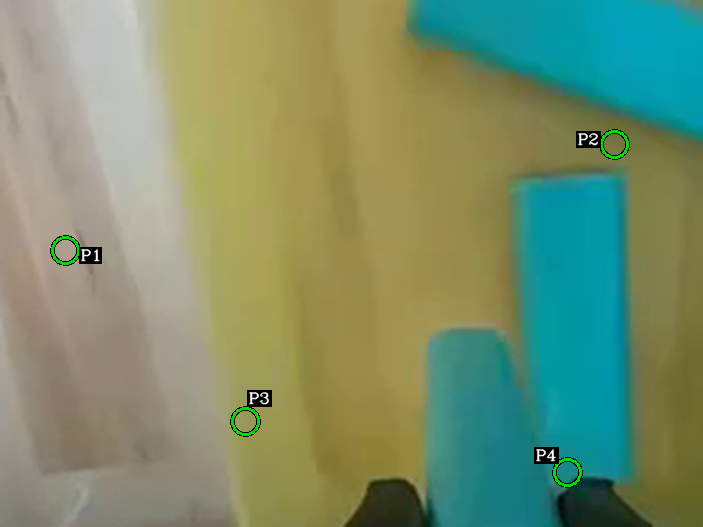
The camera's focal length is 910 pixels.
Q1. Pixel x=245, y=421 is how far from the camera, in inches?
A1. The distance from the camera to pixel x=245, y=421 is 7.3 inches.

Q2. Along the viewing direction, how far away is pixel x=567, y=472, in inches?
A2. Judging by eye, pixel x=567, y=472 is 8.4 inches from the camera.

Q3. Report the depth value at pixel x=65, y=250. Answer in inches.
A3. In camera coordinates, pixel x=65, y=250 has a depth of 8.8 inches.

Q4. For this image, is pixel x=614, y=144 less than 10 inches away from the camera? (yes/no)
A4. Yes.

